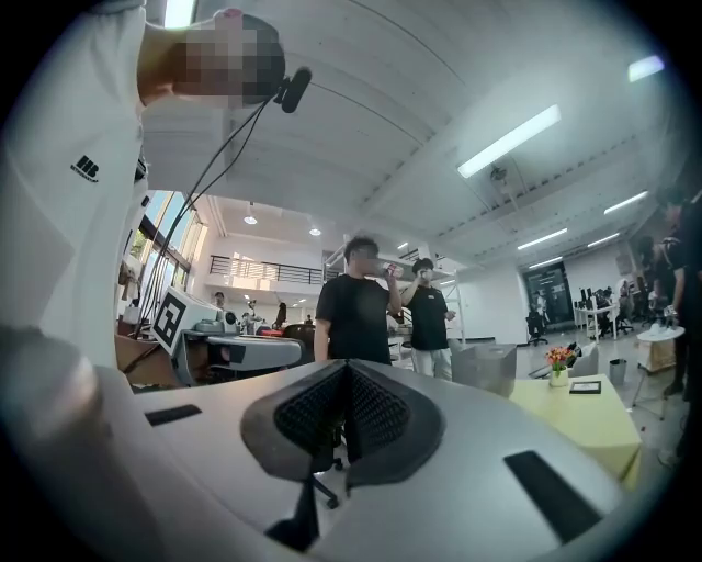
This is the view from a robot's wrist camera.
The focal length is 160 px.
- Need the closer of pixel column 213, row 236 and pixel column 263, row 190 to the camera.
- pixel column 263, row 190
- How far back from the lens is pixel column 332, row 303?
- 102 centimetres
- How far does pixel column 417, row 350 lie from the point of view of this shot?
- 149 centimetres
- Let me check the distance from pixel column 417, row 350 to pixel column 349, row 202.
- 232 centimetres
